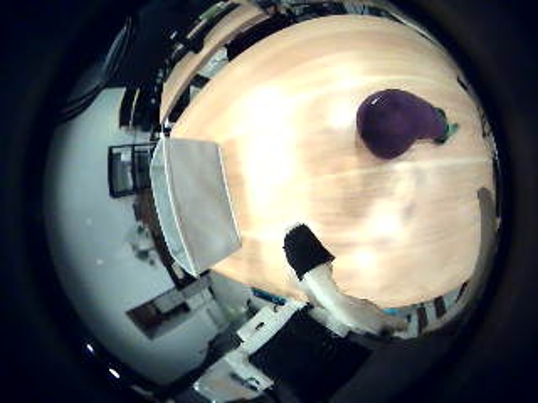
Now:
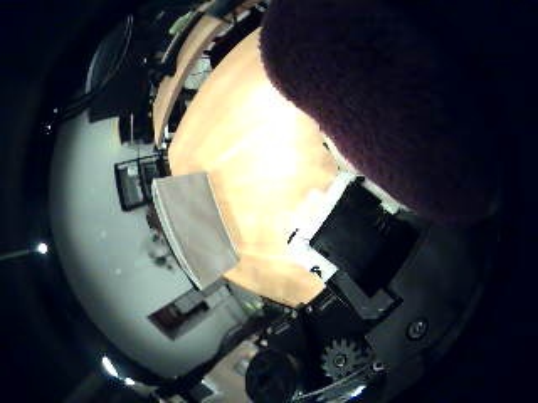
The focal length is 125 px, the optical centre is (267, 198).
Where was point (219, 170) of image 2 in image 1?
[234, 140]
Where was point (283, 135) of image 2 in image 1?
[314, 105]
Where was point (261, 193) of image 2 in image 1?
[284, 160]
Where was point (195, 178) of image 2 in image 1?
[207, 146]
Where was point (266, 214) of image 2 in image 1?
[286, 182]
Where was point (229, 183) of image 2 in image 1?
[245, 153]
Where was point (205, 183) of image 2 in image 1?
[216, 155]
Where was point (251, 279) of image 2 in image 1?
[250, 269]
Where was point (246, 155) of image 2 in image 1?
[272, 122]
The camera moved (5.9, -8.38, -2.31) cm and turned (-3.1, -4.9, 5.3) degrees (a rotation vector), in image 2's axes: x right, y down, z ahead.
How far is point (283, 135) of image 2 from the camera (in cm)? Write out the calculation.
Match in image 1: (314, 105)
Lens distortion: too large to triangulate
Depth ≈ 19.4 cm
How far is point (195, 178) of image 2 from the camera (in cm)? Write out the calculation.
Match in image 1: (207, 146)
Lens distortion: too large to triangulate
Depth ≈ 33.4 cm
